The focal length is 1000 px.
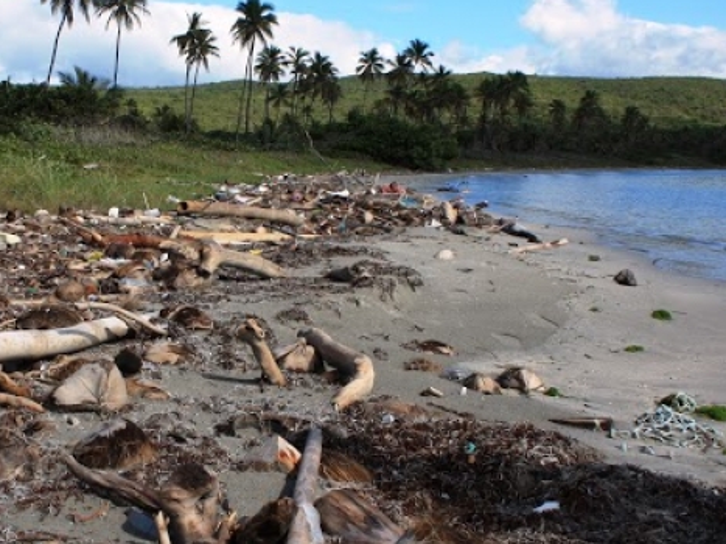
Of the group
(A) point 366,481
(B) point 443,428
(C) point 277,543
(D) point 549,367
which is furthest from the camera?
(D) point 549,367

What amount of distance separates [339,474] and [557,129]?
80.8 metres

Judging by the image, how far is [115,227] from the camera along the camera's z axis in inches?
467

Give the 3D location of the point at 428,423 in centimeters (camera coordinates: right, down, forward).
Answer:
(29, 69, 463)

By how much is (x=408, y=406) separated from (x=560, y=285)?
6714 millimetres

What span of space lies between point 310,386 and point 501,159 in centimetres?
6937

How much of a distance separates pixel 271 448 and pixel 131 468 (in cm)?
57

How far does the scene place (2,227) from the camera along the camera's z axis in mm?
10251

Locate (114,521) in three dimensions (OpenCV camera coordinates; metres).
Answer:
(-0.83, 0.84, 3.28)

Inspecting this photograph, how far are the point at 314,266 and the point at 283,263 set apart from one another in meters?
0.32

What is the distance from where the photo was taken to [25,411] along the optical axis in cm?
424

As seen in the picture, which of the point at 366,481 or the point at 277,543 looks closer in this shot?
the point at 277,543

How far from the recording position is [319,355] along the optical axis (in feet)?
18.2

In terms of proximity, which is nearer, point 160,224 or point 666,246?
point 160,224

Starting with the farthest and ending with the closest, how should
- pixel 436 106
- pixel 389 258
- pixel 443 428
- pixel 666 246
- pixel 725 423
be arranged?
1. pixel 436 106
2. pixel 666 246
3. pixel 389 258
4. pixel 725 423
5. pixel 443 428

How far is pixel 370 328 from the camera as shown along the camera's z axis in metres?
7.45

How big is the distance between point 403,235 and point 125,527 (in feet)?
39.2

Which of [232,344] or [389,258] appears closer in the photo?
[232,344]

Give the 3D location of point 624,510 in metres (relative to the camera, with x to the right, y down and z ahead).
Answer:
(0.95, 0.88, 3.81)

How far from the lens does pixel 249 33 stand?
60.8m

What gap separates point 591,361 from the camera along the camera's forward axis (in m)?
7.34

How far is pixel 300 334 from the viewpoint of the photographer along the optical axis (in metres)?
5.81

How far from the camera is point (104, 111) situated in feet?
147
